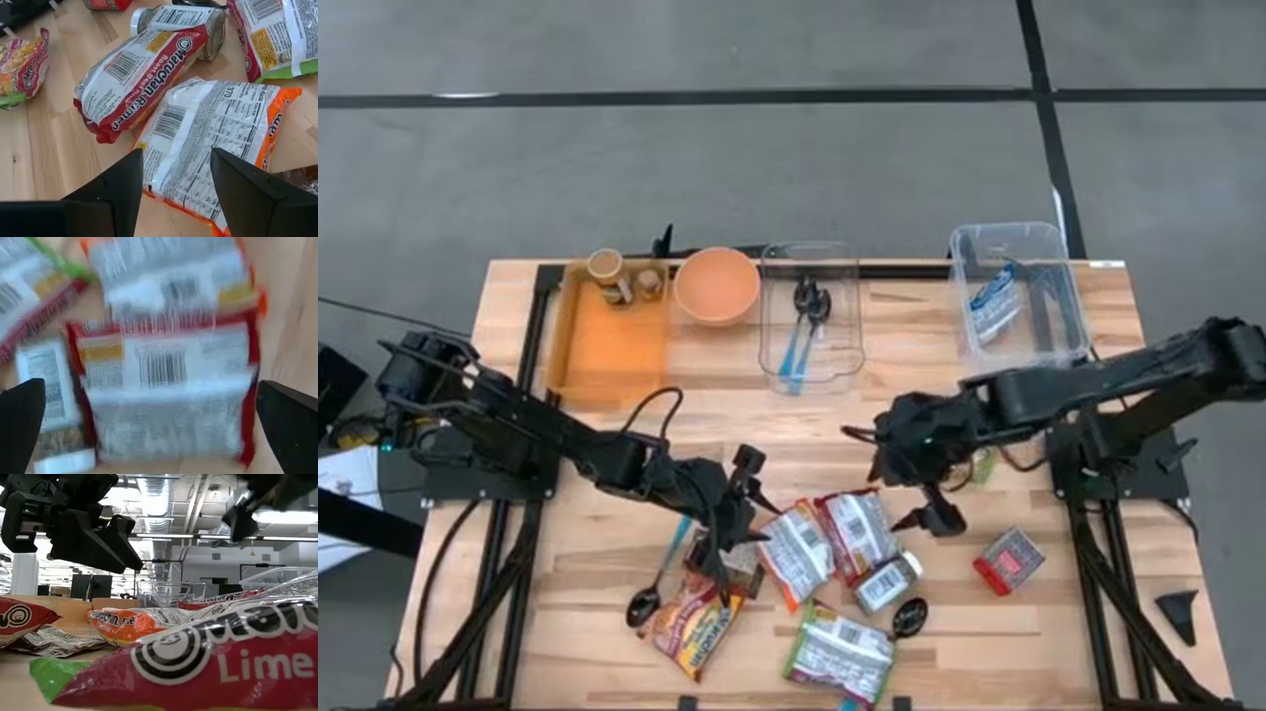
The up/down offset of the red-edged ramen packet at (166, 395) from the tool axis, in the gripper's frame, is 4.7 centimeters down.
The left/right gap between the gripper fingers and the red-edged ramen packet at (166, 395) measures 1.7 centimeters to the right.
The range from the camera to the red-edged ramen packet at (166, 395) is 19.7 centimeters.
